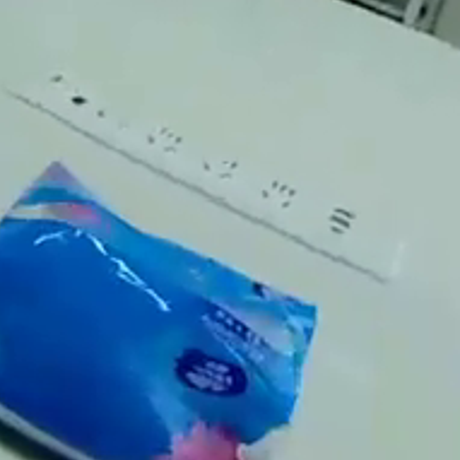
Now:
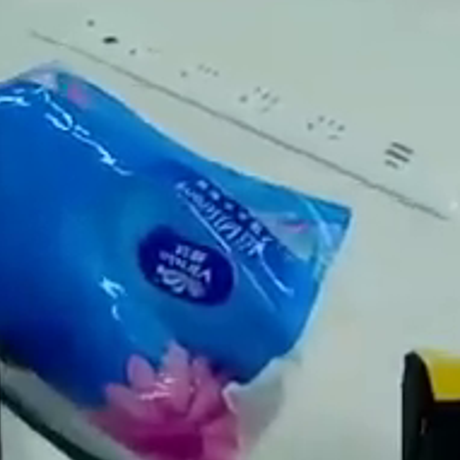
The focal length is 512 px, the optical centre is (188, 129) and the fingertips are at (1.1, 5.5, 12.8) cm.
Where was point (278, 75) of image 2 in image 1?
[234, 137]
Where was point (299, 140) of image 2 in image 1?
[255, 209]
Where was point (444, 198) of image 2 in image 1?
[386, 262]
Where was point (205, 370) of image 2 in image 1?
[219, 435]
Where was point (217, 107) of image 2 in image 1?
[183, 176]
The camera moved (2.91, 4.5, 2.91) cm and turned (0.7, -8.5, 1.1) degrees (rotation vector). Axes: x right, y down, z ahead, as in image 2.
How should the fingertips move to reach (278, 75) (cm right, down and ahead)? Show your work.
In image 1: (234, 137)
Lens distortion: small
Without the rotation = (234, 137) rotated by (-0.7, 8.5, -1.1) degrees = (312, 142)
Parallax in y = 142 − 75 = 67 px
Pixels from centre = 142 − 129 = 13 px
Depth = (focal length × move down − pixels from centre × move ahead) ÷ parallax = (512 × 4.5 − 13 × 2.91) ÷ 67 = (2304 − 37.83) ÷ 67 = 2266.17 ÷ 67 = 33.8 cm
Right of the camera = (x − centre x) × depth ÷ focal length = (278 − 188) × 33.8 ÷ 512 = 5.9 cm
Down from the camera = (y − centre y) × depth ÷ focal length = (75 − 129) × 33.8 ÷ 512 = -3.6 cm
Offset = (right, down, depth) − fingertips = (5.9, -3.6, 33.8) − (1.1, 5.5, 12.8) = (4.8, -9.1, 21.0) cm
If I closed now, would that point be between the fingertips? no
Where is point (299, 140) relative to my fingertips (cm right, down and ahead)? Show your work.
In image 1: (255, 209)
Lens distortion: small
Without the rotation = (255, 209) rotated by (-0.7, 8.5, -1.1) degrees = (336, 216)
Parallax in y = 216 − 140 = 76 px
Pixels from centre = 216 − 129 = 87 px
Depth = (focal length × move down − pixels from centre × move ahead) ÷ parallax = (512 × 4.5 − 87 × 2.91) ÷ 76 = (2304 − 253.17) ÷ 76 = 2050.83 ÷ 76 = 27.0 cm
Right of the camera = (x − centre x) × depth ÷ focal length = (299 − 188) × 27.0 ÷ 512 = 5.9 cm
Down from the camera = (y − centre y) × depth ÷ focal length = (140 − 129) × 27.0 ÷ 512 = 0.6 cm
Offset = (right, down, depth) − fingertips = (5.9, 0.6, 27.0) − (1.1, 5.5, 12.8) = (4.8, -4.9, 14.2) cm
If I closed now, would that point be between the fingertips? no
